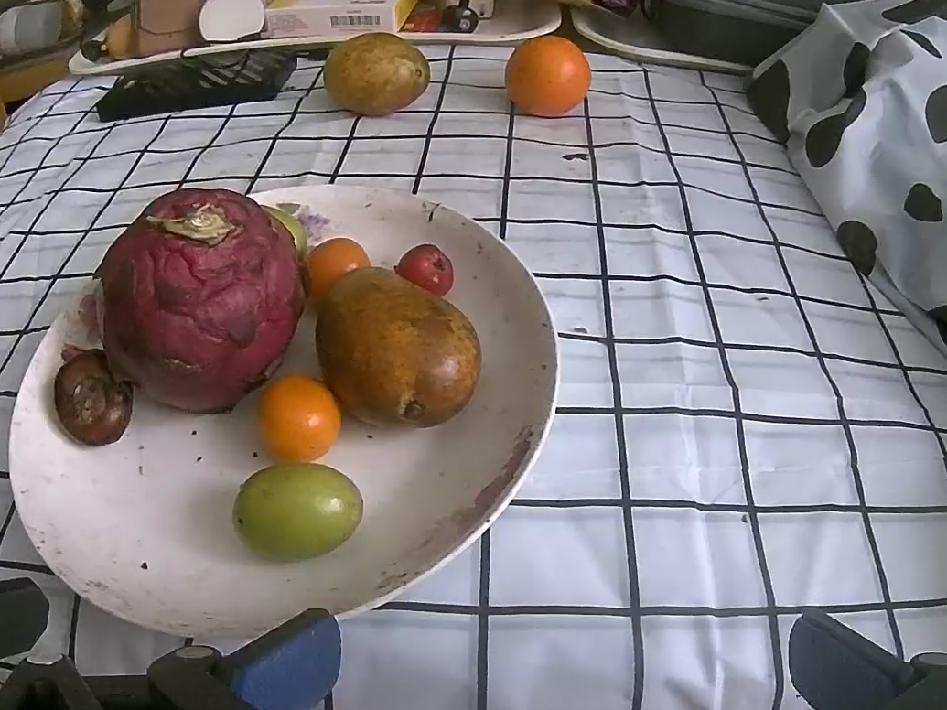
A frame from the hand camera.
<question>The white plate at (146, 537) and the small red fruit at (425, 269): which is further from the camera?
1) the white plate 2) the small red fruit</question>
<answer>2)</answer>
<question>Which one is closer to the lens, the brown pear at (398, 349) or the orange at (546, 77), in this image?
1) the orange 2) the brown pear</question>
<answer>2)</answer>
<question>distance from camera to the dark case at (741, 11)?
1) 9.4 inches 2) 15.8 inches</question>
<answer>2)</answer>
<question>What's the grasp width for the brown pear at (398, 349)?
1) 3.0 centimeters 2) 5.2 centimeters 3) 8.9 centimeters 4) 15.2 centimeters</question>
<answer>2)</answer>
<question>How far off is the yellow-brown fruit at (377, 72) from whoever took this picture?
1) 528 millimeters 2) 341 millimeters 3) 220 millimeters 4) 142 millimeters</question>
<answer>2)</answer>
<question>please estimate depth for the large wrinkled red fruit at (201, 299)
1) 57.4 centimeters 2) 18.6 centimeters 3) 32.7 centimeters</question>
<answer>2)</answer>
